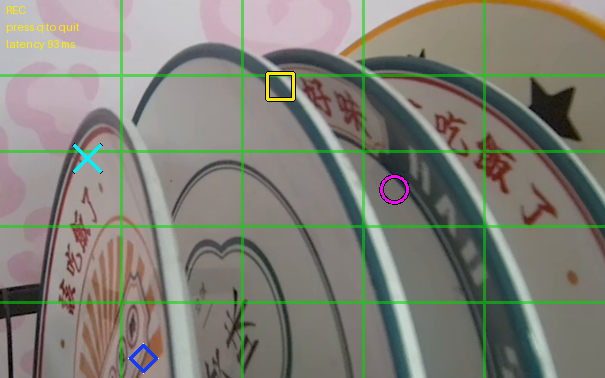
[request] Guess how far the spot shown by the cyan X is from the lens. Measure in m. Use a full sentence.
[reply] The distance from the camera to the spot shown by the cyan X is 0.159 m.
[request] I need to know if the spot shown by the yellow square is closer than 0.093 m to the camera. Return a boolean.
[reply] false
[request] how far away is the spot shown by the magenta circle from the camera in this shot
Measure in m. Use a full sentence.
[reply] Measured from the camera, the spot shown by the magenta circle is 0.130 m away.
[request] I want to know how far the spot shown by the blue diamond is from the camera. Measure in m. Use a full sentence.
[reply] Measured from the camera, the spot shown by the blue diamond is 0.138 m away.
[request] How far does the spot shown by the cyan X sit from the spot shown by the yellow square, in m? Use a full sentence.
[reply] Measured point to point, the spot shown by the yellow square and the spot shown by the cyan X are 0.080 m apart.
